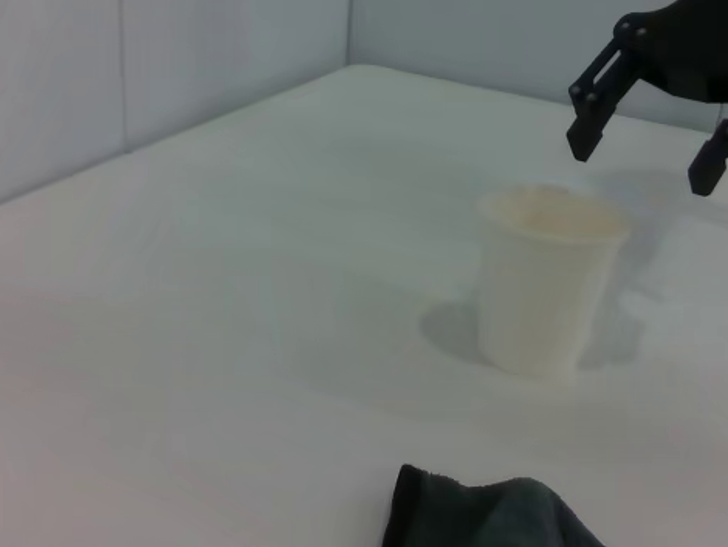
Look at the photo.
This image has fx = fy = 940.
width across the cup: 6.0 cm.
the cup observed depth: 44.4 cm.
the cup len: 9.9 cm.
